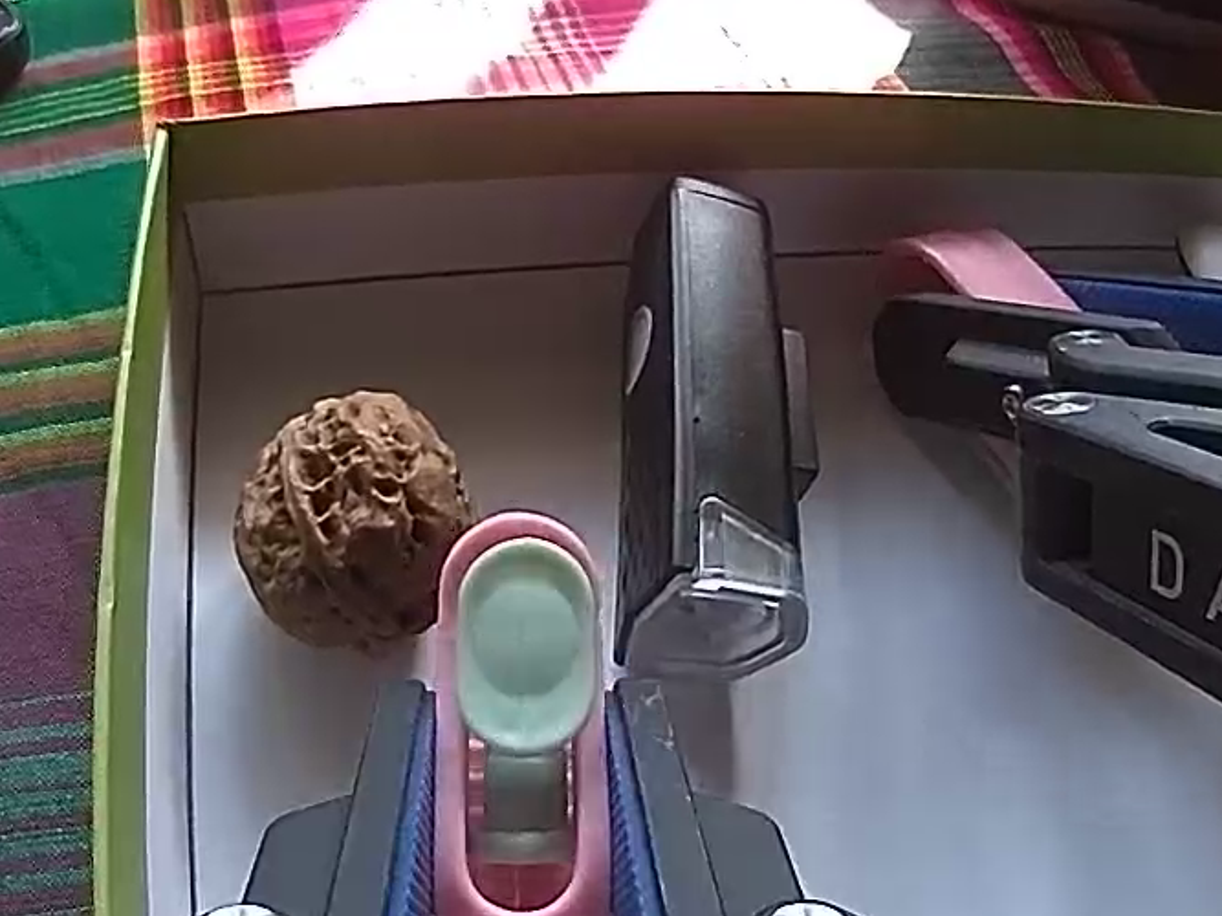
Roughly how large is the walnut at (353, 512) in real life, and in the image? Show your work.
Actual size ≈ 3.0 cm
Edges: (302, 640), (400, 399)
Size in the image = √((400 − 302)² + (640 − 399)²) = 260 px
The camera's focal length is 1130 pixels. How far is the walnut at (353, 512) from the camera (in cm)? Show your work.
Depth = focal length × actual size / size in the image = 1130 × 3.0 / 260 = 13.0 cm
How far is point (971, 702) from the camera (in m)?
0.14
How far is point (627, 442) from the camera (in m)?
0.14
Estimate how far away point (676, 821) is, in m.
0.09
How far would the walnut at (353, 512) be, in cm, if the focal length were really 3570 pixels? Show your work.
Depth = focal length × actual size / size in the image = 3570 × 3.0 / 260 = 41.2 cm
